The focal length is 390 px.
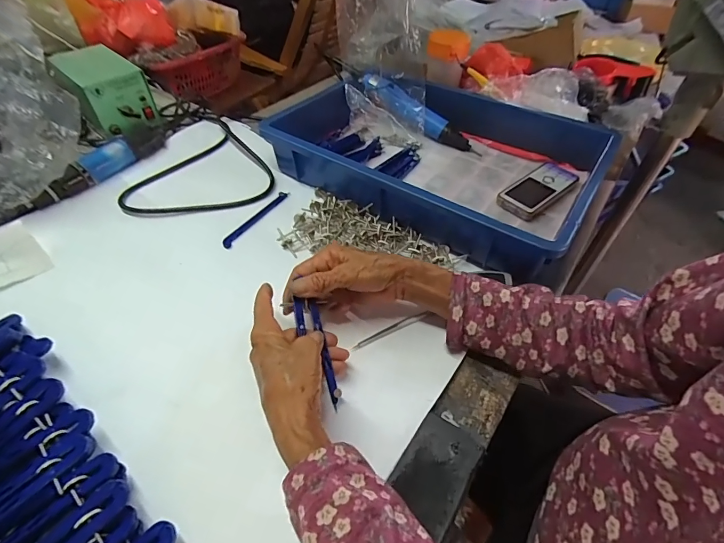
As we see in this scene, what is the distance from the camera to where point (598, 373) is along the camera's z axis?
1.124 feet

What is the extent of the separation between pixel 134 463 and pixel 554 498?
1.110 ft

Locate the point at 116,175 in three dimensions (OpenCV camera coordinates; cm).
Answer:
(-37.3, -14.6, 59.9)

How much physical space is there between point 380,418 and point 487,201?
34.2 centimetres

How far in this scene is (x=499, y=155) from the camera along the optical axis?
2.057 ft

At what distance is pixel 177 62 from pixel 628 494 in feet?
3.598

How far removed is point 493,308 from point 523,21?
72.9 centimetres

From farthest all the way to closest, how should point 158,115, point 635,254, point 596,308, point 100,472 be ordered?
1. point 635,254
2. point 158,115
3. point 596,308
4. point 100,472

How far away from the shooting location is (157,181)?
594 millimetres

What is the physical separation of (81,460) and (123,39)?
3.000 feet

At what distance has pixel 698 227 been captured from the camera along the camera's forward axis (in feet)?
5.199

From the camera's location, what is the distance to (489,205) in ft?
1.769

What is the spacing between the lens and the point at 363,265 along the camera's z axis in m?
0.368

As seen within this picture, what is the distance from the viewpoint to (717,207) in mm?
1925

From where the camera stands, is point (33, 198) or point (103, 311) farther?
point (33, 198)

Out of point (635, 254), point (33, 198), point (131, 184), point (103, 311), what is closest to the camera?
point (103, 311)

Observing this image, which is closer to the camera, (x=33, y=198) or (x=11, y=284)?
(x=11, y=284)

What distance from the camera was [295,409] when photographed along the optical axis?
0.267 m

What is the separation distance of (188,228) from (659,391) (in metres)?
0.529

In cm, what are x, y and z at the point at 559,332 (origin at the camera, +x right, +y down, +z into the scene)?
(17.3, 5.3, 34.3)

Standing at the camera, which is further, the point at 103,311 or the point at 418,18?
the point at 418,18

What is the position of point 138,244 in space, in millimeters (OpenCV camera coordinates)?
(-284, -35, 504)

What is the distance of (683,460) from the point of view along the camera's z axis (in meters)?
0.219
